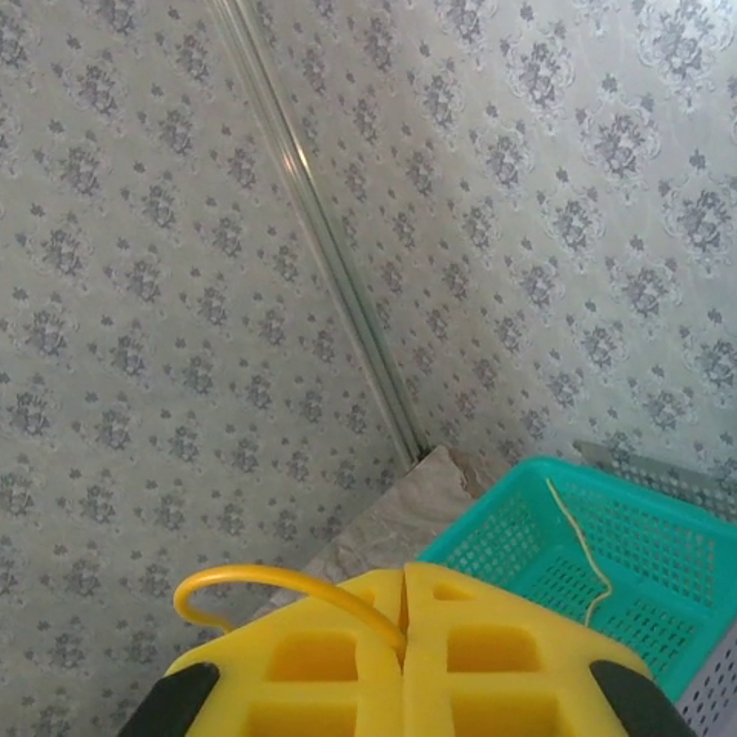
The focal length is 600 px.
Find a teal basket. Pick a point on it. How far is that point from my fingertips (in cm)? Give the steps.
Where the fingertips would meet: at (403, 596), depth ~ 9.3 cm
Teal basket: at (682, 568), depth ~ 56.0 cm
Forward = object depth - fingertip depth = 56.0 - 9.3 = 46.7 cm
Right of the fingertips ~ 26.7 cm
Down from the fingertips ~ 15.2 cm
Total distance = sqrt(forward**2 + right**2 + down**2) = sqrt(46.7**2 + 26.7**2 + 15.2**2) = 55.9 cm
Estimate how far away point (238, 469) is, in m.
0.793
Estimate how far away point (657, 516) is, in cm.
56.3
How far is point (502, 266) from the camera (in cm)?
63.2
